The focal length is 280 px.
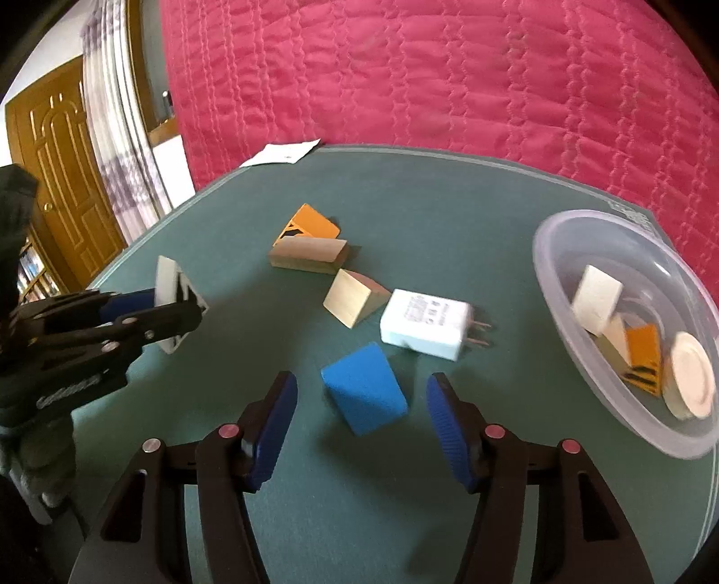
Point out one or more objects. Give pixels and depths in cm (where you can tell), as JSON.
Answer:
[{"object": "blue block", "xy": [364, 388], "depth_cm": 12.1}, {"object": "wooden door", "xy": [63, 179]}, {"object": "clear plastic bowl", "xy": [566, 251]}]

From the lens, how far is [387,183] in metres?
0.309

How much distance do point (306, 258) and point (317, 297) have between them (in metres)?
0.032

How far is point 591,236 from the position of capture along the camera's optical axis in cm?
17.6

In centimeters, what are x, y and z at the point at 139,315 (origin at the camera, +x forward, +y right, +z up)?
(10.8, -11.3, -0.6)

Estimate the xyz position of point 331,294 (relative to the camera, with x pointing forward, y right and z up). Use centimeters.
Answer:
(17.7, -1.8, 0.6)

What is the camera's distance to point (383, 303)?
0.175 meters

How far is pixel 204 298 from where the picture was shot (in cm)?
20.4

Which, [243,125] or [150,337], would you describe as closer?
[150,337]

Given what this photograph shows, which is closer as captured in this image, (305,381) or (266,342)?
(305,381)

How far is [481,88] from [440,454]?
0.477 metres

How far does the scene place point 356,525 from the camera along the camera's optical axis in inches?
3.56

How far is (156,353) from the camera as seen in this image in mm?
168

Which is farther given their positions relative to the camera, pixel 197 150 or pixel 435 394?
pixel 197 150

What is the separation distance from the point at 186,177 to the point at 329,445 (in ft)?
5.962

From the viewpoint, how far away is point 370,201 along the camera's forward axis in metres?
0.279

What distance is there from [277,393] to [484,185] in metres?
0.319

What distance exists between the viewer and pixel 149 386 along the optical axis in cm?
14.7
